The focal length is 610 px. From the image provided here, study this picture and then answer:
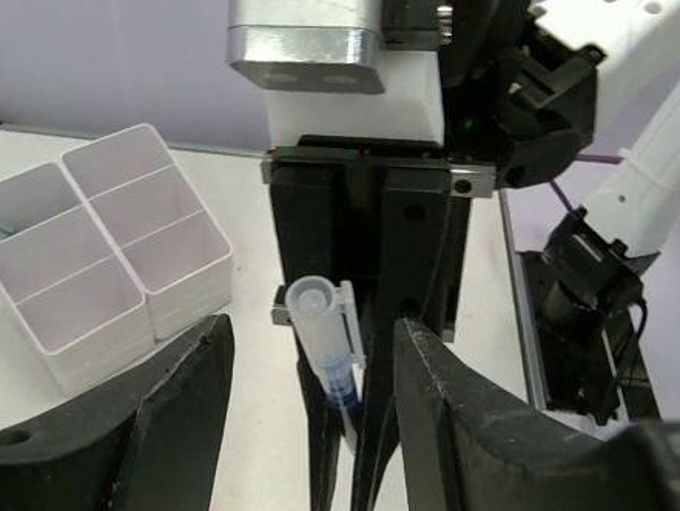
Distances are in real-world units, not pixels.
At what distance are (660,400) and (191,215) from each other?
489 mm

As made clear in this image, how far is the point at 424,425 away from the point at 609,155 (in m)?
0.834

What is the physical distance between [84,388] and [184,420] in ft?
1.607

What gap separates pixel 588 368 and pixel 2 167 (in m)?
0.711

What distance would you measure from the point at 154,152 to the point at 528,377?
427 mm

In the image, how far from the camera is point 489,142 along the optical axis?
0.942ft

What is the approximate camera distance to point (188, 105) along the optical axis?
2.636 feet

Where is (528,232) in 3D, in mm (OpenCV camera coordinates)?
(227, -28, 734)

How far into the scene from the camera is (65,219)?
53.1 cm

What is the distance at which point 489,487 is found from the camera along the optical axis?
5.5 cm

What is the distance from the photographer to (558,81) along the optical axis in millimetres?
291

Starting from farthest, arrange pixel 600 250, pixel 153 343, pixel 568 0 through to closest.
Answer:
pixel 153 343 → pixel 600 250 → pixel 568 0

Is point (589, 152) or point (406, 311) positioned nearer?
point (406, 311)

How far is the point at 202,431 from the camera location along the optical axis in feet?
0.376

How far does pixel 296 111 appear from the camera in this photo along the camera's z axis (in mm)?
204

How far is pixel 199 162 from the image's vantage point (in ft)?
2.551

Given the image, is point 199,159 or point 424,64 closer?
point 424,64

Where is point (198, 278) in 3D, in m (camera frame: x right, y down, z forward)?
(-0.131, 0.022, 0.559)

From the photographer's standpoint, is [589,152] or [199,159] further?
[589,152]

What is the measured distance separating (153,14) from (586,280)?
56.8cm

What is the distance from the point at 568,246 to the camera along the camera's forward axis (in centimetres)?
54.1

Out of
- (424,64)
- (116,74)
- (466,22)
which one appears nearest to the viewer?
(424,64)

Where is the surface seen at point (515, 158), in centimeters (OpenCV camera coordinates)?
(8.3, -4.6, 28.7)
